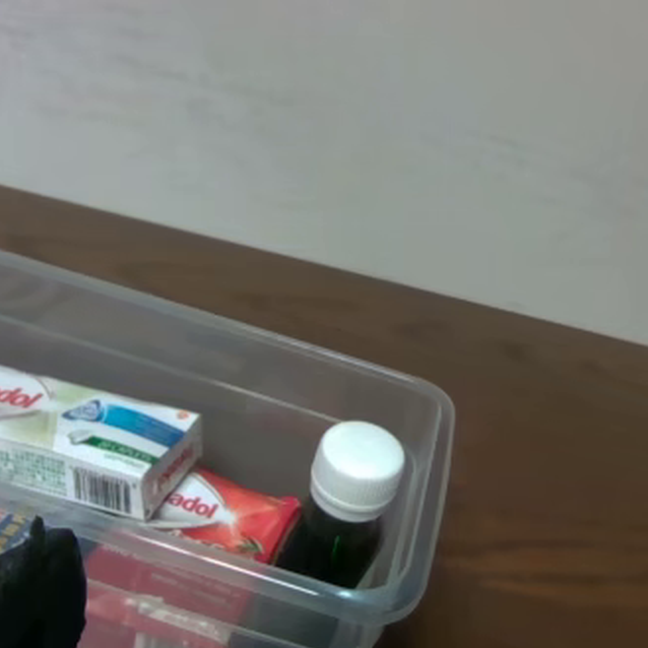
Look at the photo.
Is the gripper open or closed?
This cannot be determined, as only a dark part is visible at the lower left edge.
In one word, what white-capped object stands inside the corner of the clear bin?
Bottle
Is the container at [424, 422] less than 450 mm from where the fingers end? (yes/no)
Yes
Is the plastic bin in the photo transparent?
Yes, it is.
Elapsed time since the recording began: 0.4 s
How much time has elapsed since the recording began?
0.4 s
